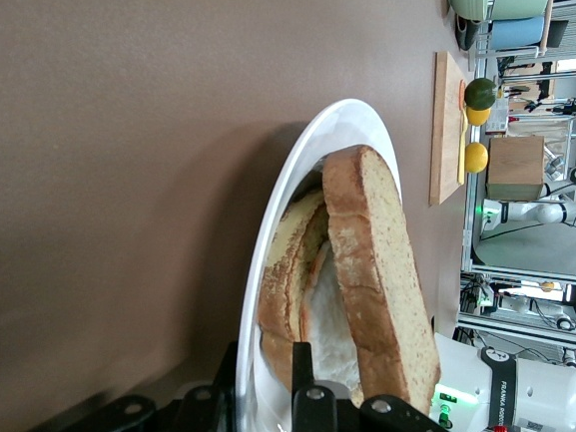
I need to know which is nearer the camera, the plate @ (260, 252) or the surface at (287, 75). The plate @ (260, 252)
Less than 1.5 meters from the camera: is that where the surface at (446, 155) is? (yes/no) Yes
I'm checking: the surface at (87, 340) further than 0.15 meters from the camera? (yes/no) No
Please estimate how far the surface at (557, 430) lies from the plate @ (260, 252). Approximately 0.721 meters
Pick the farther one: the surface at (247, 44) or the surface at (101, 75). The surface at (247, 44)
